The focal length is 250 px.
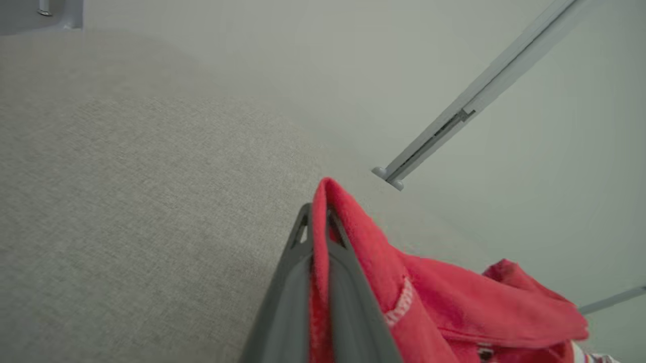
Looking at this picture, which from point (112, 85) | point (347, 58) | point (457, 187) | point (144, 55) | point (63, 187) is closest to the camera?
point (63, 187)

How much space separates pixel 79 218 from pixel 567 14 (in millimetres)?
814

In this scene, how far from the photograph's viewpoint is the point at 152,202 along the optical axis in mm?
164

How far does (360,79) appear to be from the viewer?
62.3 centimetres

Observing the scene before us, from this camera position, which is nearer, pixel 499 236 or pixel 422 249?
pixel 422 249

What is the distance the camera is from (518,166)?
2.201 ft

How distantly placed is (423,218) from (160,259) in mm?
339

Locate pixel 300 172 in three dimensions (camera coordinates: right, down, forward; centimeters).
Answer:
(-2.5, -2.2, 27.7)

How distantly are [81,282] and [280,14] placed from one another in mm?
649

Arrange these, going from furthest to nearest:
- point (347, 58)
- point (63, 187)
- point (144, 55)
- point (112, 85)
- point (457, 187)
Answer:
point (457, 187), point (347, 58), point (144, 55), point (112, 85), point (63, 187)

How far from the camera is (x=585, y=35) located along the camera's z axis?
47.8cm

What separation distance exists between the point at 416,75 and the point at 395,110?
0.309ft

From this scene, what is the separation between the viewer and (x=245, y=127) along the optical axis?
27.9cm

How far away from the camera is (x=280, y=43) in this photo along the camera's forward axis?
608mm

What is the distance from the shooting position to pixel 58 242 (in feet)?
0.40

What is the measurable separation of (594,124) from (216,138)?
0.85 metres

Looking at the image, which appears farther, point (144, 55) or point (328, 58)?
point (328, 58)

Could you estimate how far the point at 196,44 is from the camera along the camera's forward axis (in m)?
0.65

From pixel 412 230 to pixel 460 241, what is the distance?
0.13 metres

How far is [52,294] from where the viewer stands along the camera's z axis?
4.32 inches

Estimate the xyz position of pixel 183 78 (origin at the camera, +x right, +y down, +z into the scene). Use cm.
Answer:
(-16.2, -13.3, 28.3)

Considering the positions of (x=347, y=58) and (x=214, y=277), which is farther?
(x=347, y=58)

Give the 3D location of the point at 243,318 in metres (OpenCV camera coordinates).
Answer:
(-0.048, 0.076, 0.148)
